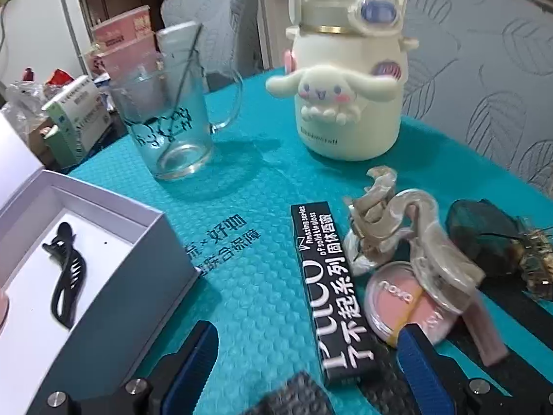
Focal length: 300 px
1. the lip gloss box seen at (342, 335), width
0.026 m
